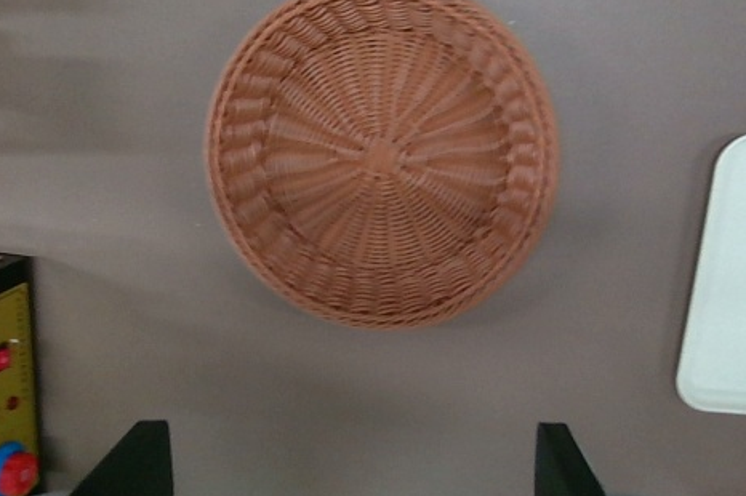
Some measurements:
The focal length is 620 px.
wrist camera: gripper needs up or down to point at the round reddish-brown wicker basket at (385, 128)?
Answer: up
How far is the round reddish-brown wicker basket from where the picture was taken?
Answer: 546 mm
